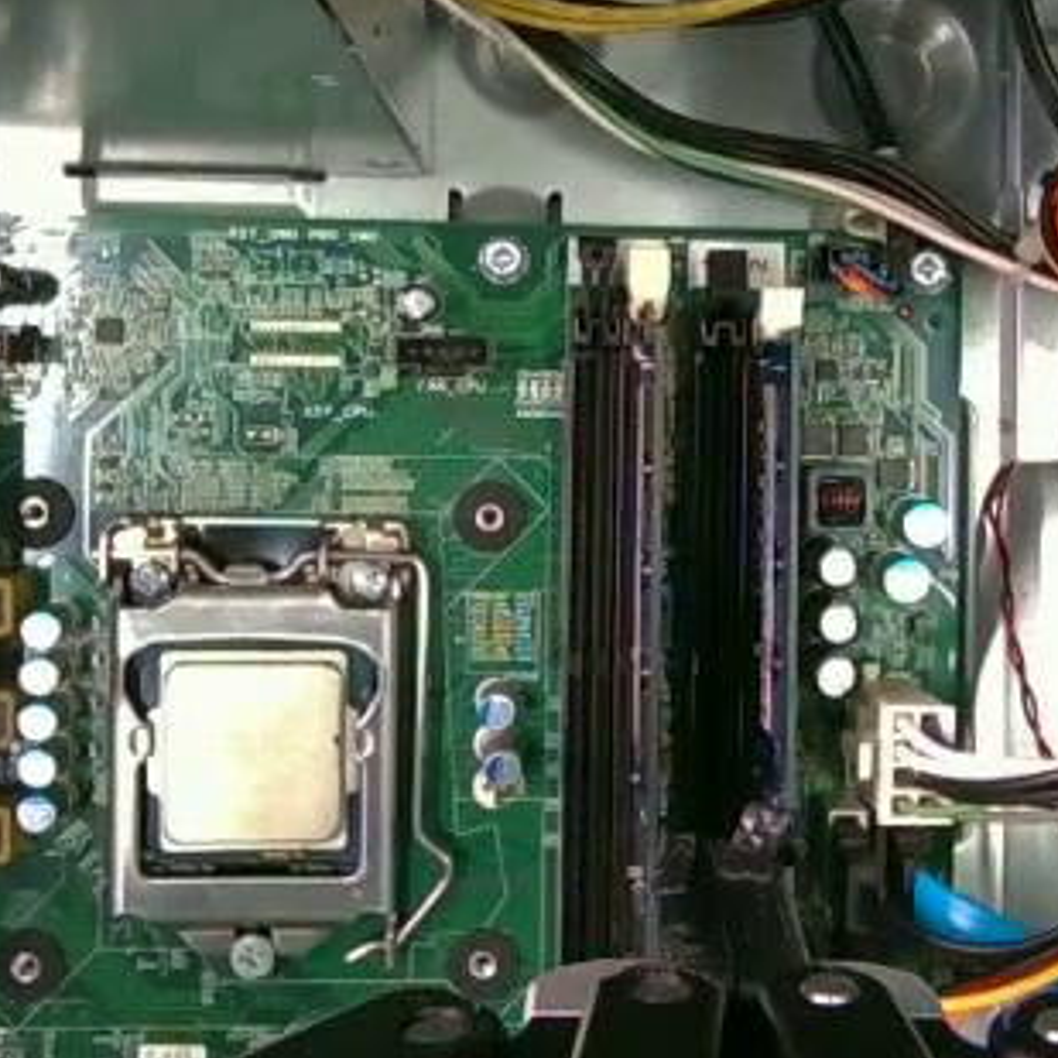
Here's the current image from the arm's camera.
> Roughly how far is the motherboard at <118, 645> from the silver square processor socket at <248, 772> in the actual scene? (Unit: cm) Roughly is fine. Leave out the unit.
3
> What width must the gripper clear to close on the silver square processor socket? (Unit: cm) Roughly is fine. Leave out the unit.
3
